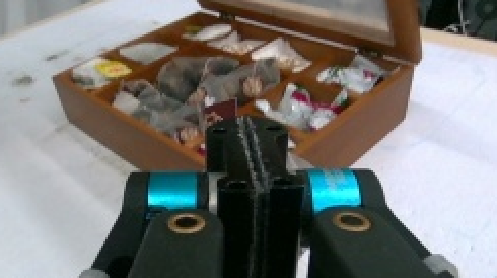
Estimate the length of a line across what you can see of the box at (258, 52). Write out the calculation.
Real size ~ 29.0 cm
Endpoints: (104, 52), (420, 52)
Size in the image = 420 - 104 = 316 px
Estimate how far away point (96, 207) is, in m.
0.344
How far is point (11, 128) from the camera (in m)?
0.454
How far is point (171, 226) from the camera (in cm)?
7.6
